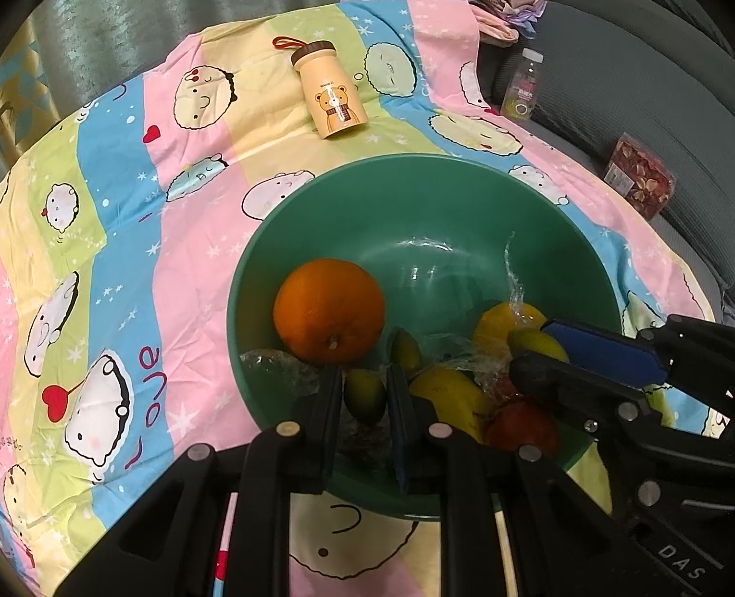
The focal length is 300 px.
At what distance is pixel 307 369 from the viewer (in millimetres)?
142

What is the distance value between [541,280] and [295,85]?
0.397 meters

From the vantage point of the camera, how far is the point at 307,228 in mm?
178

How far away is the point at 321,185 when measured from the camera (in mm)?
173

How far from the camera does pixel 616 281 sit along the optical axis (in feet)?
0.749

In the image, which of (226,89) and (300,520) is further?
(226,89)

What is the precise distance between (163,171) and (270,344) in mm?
355

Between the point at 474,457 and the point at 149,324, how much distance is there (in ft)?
0.871

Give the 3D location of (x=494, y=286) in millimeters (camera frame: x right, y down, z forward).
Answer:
(100, -10, 217)

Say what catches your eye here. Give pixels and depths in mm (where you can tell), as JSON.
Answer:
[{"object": "green bowl", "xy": [415, 202], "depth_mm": 206}, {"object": "red patterned box", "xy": [641, 178]}, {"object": "small green-yellow fruit", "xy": [365, 399], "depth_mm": 111}, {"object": "clear drink bottle", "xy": [523, 86]}, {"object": "yellow-green fruit", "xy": [535, 343], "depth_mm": 100}, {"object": "yellow bear-print flask", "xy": [330, 93], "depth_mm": 309}]

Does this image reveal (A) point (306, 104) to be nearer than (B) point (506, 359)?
No

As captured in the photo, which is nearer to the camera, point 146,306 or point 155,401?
point 155,401

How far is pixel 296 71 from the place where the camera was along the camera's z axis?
0.321 meters

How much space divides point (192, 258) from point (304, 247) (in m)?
0.145

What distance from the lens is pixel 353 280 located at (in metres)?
0.159

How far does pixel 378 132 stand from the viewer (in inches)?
14.32

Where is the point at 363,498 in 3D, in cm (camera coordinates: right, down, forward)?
(-0.1, 7.3, 9.0)

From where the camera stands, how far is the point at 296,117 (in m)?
0.368
